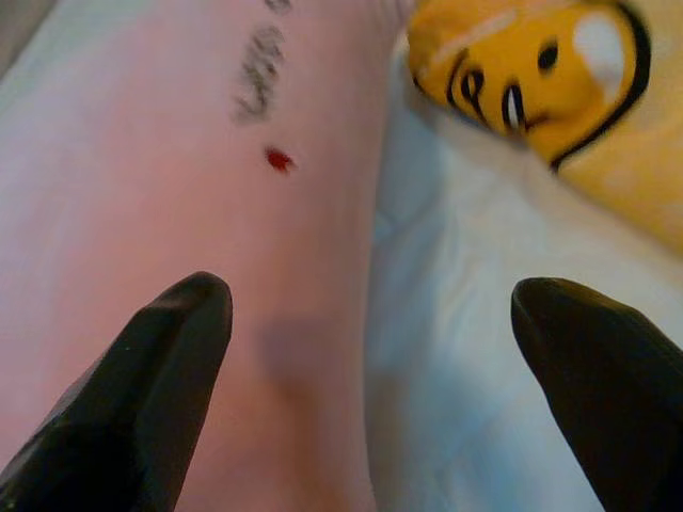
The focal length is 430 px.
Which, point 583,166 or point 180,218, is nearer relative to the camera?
point 180,218

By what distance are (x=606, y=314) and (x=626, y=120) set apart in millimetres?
147

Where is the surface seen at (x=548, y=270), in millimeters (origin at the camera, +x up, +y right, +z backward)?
(-7, 101, -210)

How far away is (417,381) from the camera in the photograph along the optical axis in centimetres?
21.0

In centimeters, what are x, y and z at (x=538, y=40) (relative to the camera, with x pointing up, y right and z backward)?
(10.8, 9.9, -21.6)

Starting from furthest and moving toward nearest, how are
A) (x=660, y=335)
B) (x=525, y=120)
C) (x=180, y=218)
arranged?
(x=525, y=120), (x=180, y=218), (x=660, y=335)

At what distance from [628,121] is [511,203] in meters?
0.065

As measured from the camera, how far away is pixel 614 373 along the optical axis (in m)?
0.068

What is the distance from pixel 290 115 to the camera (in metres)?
0.178

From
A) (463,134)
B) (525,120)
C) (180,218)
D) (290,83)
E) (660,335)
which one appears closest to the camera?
(660,335)

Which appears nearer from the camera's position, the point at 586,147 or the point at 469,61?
the point at 586,147

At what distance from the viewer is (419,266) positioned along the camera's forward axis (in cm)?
24.0

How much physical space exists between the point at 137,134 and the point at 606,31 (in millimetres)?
210

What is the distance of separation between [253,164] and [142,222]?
0.043 meters

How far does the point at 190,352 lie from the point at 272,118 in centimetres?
12.0

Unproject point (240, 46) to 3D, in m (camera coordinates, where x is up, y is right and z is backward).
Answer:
(0.090, -0.042, -0.186)

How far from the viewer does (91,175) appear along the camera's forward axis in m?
0.159

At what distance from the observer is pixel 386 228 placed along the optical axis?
0.259 metres

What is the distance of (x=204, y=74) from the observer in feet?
0.591

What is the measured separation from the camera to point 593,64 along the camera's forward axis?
0.195 m

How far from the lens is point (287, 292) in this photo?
14.2 cm

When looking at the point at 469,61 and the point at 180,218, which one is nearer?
the point at 180,218

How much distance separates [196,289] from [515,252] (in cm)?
17.7
